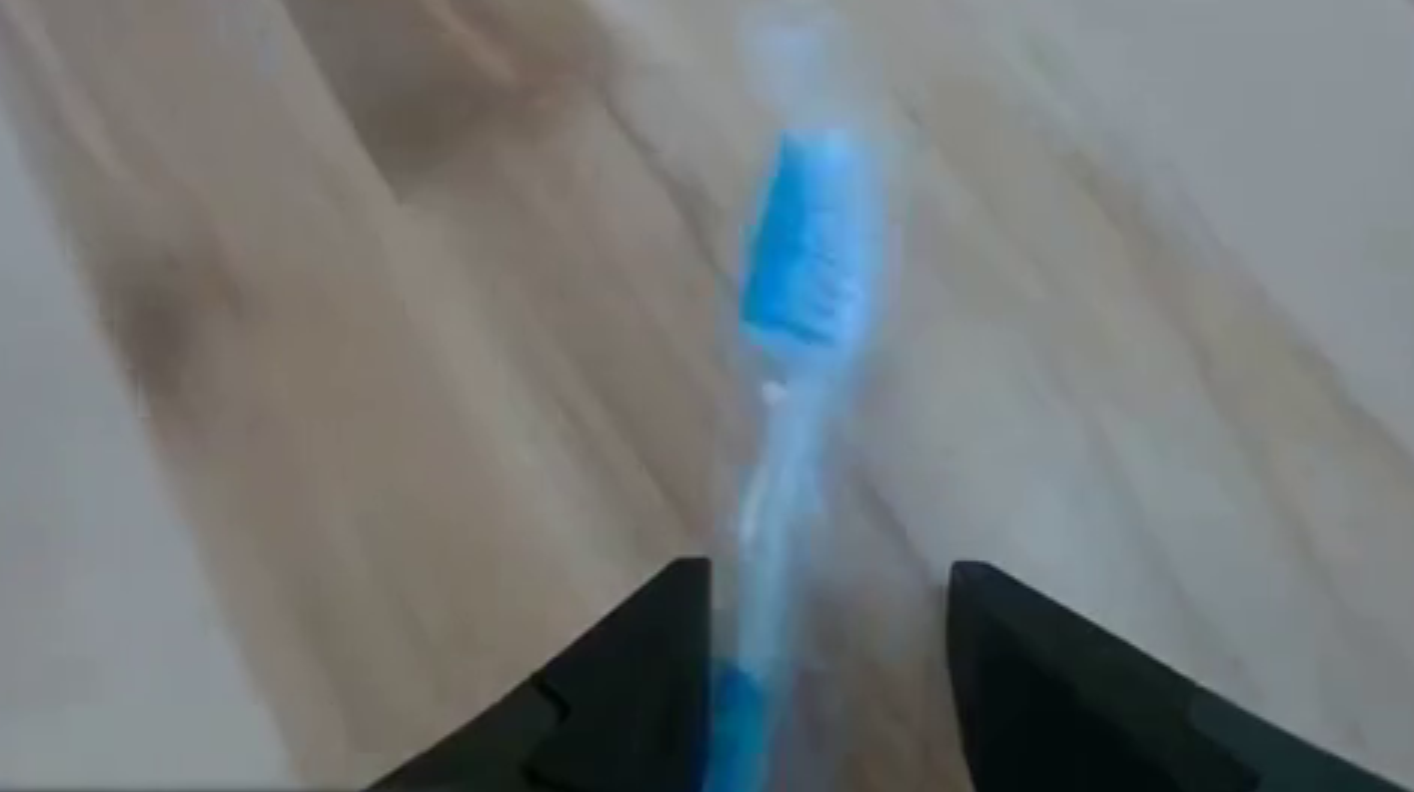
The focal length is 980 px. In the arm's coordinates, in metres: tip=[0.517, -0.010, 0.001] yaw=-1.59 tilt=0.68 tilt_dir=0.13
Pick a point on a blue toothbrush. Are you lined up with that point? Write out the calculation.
Blue toothbrush: at (785, 460)
Spot straight below the gripper: (833, 606)
Gap right in the picture ≈ -0.005 m
Gap up in the picture ≈ 0.018 m
Picture right, in the arm's axes = (cos(yaw), sin(yaw)) = (cos(-1.59), sin(-1.59)) = (-0.019, -1.000)
Picture up, in the arm's axes = (-sin(yaw), cos(yaw)) = (1.000, -0.019)
Move = gap right * picture right + gap up * picture up = -0.005 * (-0.019, -1.000) + 0.018 * (1.000, -0.019) = (0.018, 0.005) m
New position = tip + move = (0.517, -0.010) + (0.018, 0.005) = (0.535, -0.005) m
Distance to move = sqrt(0.018^2 + 0.005^2) = 0.019 m
Lined up (within 0.02 m)? 0.019 < 0.02, so yes
